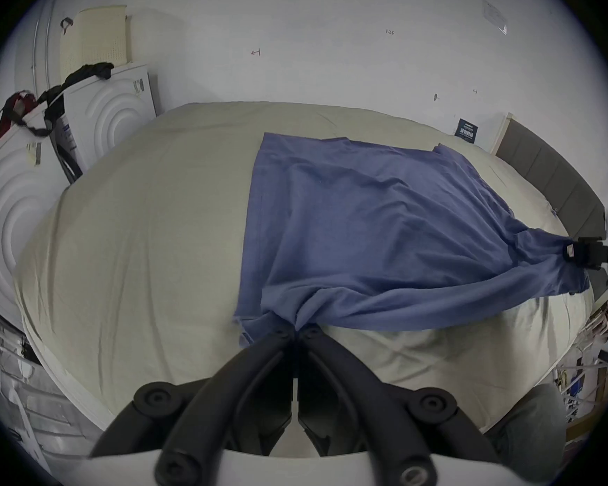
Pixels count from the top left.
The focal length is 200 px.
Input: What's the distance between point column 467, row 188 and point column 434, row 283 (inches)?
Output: 13.6
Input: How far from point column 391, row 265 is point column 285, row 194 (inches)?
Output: 6.9
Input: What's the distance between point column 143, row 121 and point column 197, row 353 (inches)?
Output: 45.8
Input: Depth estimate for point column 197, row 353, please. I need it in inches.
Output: 5.8
